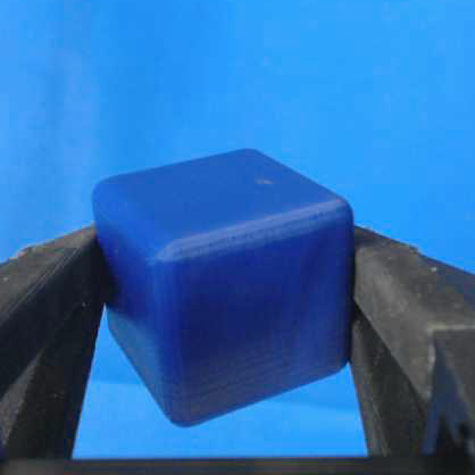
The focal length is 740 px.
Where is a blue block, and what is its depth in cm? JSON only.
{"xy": [227, 281], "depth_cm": 12.3}
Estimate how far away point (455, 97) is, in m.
0.354
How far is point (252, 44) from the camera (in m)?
0.364
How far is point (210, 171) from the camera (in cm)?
14.9
